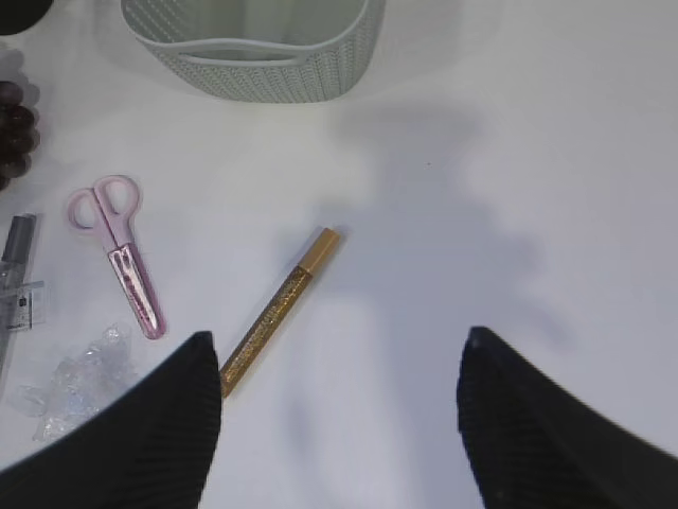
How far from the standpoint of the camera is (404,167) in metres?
0.360

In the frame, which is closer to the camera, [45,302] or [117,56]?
[45,302]

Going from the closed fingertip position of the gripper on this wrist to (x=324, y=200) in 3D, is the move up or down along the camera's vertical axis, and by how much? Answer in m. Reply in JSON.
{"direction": "up", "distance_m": 0.048}

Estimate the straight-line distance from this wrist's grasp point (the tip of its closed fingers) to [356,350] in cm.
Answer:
22.0

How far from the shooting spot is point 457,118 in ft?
1.193

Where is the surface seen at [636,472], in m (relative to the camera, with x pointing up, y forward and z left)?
(-0.030, 0.066, -0.037)

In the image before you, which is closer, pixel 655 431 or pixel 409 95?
pixel 655 431

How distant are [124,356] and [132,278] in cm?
5.2

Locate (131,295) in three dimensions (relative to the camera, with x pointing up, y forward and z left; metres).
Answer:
(-0.042, 0.356, 0.143)

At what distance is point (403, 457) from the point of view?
1.044 feet

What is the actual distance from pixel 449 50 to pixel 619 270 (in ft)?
0.619

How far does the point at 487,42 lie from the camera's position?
0.374 m

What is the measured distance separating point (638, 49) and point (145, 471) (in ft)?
1.315

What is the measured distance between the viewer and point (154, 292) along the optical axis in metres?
0.358

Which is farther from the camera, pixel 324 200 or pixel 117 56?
pixel 117 56

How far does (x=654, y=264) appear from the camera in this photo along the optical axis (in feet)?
1.077

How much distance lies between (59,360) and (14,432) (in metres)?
0.053

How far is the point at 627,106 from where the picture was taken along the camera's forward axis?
0.352 metres

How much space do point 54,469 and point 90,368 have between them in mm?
315

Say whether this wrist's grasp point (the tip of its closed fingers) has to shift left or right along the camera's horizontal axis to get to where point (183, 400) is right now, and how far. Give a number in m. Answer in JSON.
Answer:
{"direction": "left", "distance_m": 0.027}

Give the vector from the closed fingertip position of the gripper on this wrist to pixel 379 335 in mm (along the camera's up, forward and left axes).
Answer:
(-40, 215, -26)

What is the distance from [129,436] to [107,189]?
33.7 cm

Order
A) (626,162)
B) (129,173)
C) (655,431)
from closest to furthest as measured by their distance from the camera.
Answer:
(655,431)
(626,162)
(129,173)

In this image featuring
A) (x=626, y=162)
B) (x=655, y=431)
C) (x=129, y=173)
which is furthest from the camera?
(x=129, y=173)

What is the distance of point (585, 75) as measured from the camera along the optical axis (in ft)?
1.183

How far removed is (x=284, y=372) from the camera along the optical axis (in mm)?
337

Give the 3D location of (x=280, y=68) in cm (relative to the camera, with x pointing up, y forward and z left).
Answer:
(9.7, 30.6, 3.6)
